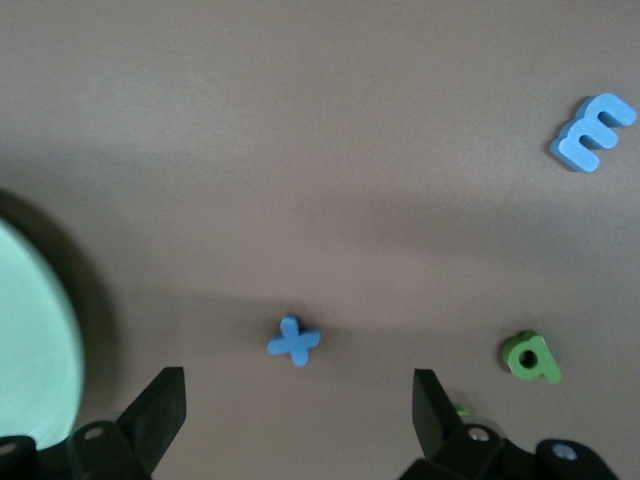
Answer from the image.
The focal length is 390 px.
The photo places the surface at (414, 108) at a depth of 20.3cm.
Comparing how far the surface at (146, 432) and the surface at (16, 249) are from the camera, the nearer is the surface at (146, 432).
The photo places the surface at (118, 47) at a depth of 20.1cm.
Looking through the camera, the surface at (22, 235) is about 21.8cm away.
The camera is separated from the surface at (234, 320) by 22.6cm.
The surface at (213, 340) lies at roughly 22.9cm from the camera.
